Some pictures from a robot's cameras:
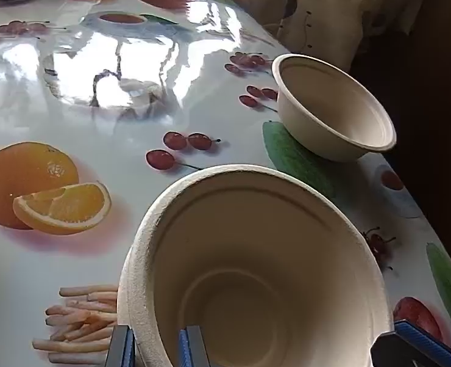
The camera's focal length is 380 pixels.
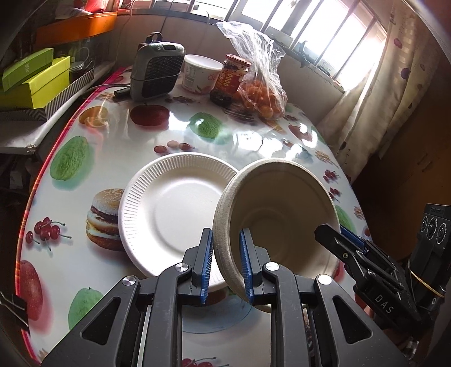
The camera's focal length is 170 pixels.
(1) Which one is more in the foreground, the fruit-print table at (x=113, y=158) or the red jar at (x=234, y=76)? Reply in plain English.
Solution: Of the fruit-print table at (x=113, y=158) and the red jar at (x=234, y=76), the one in front from the camera's view is the fruit-print table.
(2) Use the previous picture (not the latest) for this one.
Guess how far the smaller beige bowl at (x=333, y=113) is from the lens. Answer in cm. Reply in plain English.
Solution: The distance from the camera to the smaller beige bowl at (x=333, y=113) is 38.5 cm.
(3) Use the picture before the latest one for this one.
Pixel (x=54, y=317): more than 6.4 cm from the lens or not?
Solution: yes
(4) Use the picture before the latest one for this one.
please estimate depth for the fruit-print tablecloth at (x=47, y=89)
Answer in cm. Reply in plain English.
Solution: Measured from the camera, the fruit-print tablecloth at (x=47, y=89) is 25.2 cm away.
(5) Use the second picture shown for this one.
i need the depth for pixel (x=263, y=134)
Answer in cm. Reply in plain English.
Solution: Seen from the camera, pixel (x=263, y=134) lies at a depth of 40.8 cm.
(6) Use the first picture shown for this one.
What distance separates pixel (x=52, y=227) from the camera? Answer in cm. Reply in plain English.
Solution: In camera coordinates, pixel (x=52, y=227) has a depth of 18.2 cm.
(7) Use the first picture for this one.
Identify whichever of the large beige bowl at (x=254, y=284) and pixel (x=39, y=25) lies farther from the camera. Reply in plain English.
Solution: Out of the large beige bowl at (x=254, y=284) and pixel (x=39, y=25), the one further from the camera is pixel (x=39, y=25).
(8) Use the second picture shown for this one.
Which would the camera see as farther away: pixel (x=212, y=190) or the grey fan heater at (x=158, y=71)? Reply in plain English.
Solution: Comparing the grey fan heater at (x=158, y=71) and pixel (x=212, y=190), the more distant object is the grey fan heater at (x=158, y=71).
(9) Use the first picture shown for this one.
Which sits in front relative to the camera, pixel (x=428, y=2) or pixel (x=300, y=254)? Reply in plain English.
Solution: From the camera's viewpoint, the closer of pixel (x=428, y=2) and pixel (x=300, y=254) is pixel (x=300, y=254).
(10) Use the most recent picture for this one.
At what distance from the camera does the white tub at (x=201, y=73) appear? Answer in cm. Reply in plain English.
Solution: The depth of the white tub at (x=201, y=73) is 36.3 cm.
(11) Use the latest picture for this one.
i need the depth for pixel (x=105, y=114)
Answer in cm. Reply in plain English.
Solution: Pixel (x=105, y=114) sits 26.0 cm from the camera.
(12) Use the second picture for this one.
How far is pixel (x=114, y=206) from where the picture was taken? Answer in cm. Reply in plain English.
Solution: The scene depth at pixel (x=114, y=206) is 18.9 cm.
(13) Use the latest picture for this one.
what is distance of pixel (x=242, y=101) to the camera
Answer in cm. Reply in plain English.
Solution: Along the camera's viewing axis, pixel (x=242, y=101) is 43.7 cm out.
